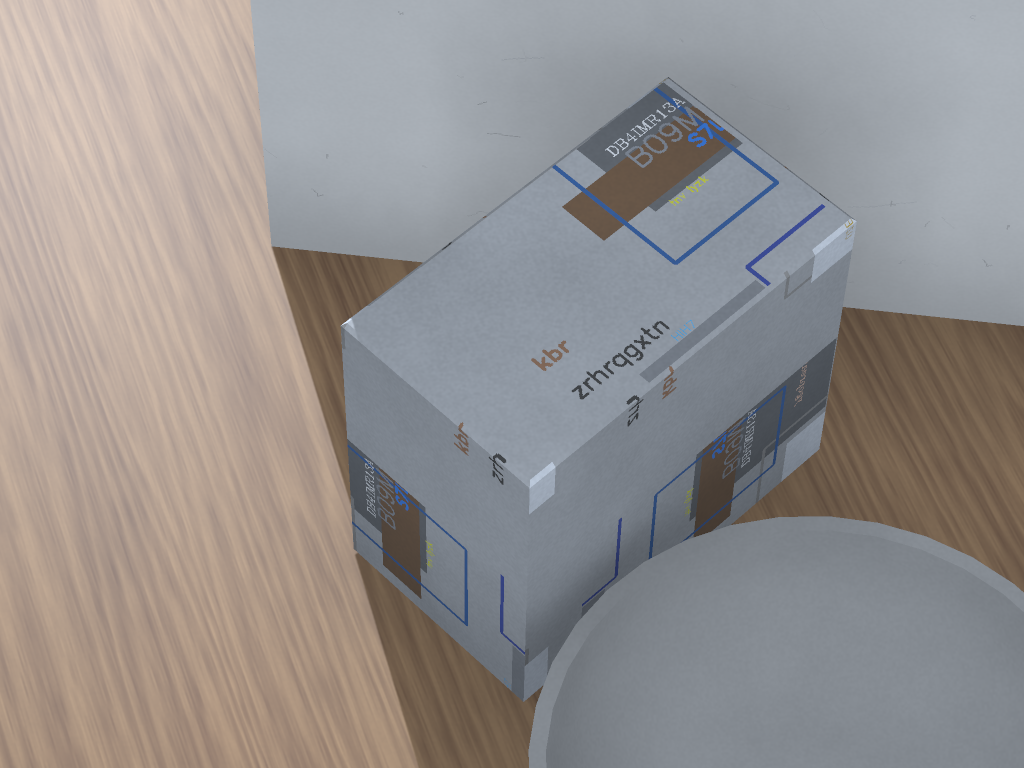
How wide should I open the fingers to get around the box at [592, 377] in millimetres? Reply in plain English.

Something like 111 millimeters.

